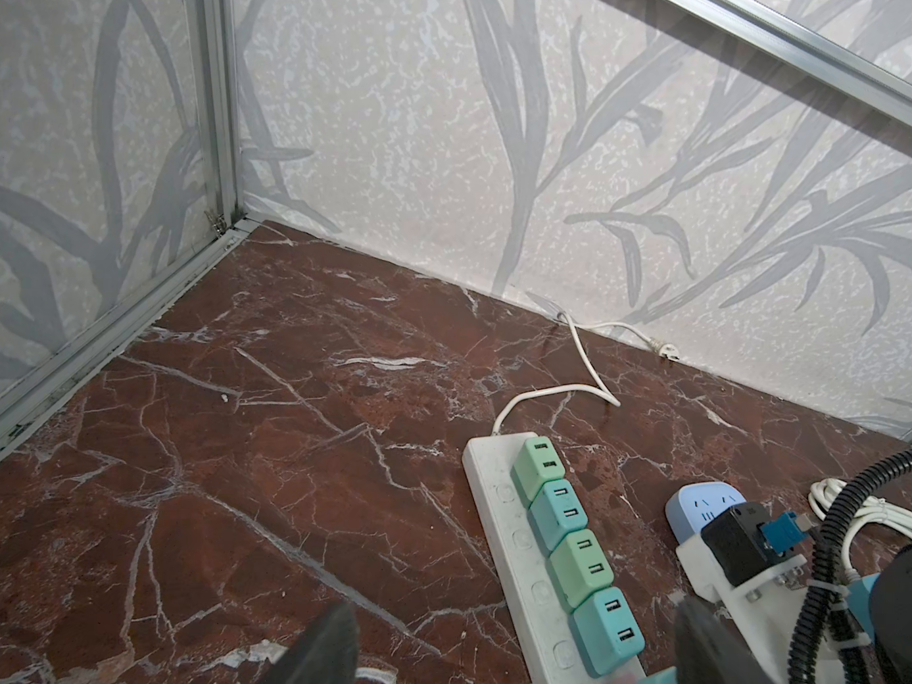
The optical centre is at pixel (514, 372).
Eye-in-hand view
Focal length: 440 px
Operator: Estimate the offset from the camera to the blue square socket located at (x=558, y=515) in inches, expressed along x right, y down, z forward.
Robot: (1.3, 4.0, 13.6)
